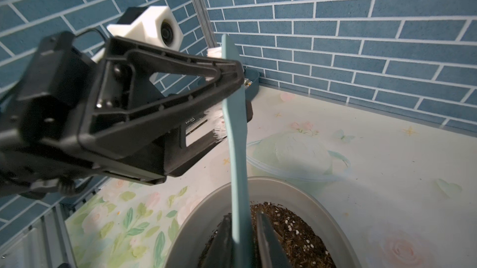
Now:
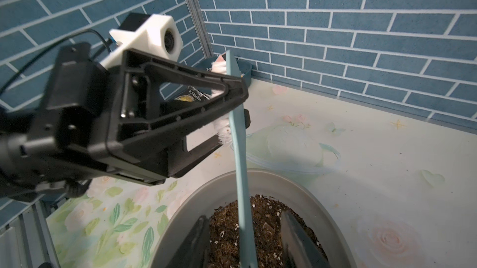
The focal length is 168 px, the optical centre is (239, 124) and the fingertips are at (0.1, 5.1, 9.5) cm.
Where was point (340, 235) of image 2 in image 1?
[347, 244]
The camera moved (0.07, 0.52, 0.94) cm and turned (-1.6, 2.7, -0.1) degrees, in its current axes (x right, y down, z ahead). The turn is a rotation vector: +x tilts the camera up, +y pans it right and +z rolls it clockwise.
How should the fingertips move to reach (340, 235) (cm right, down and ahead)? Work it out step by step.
Same point in image 1: (347, 244)
Lens distortion: small
Corrected for the turn = (347, 244) rotated by (1.6, -2.7, 0.1) degrees = (334, 234)
Shift in x = 334 - 340 = -6 px, too small to triangulate
Estimated depth ≈ 17.5 cm
Right of the camera ≈ 10.4 cm
Down from the camera ≈ 10.8 cm
From the fingertips = (right, down, depth) - fingertips = (10.4, 10.8, 17.5) - (0.1, 5.1, 9.5) = (10.3, 5.7, 8.0) cm
Between the fingers? no
